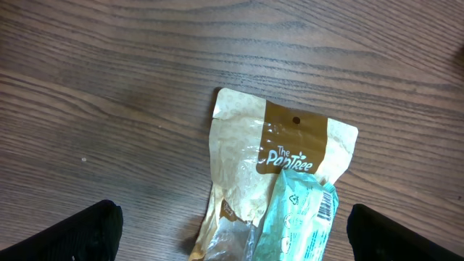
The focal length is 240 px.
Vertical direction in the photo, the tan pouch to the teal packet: down.
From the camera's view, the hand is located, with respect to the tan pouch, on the left.
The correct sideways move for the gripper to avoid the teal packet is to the left.
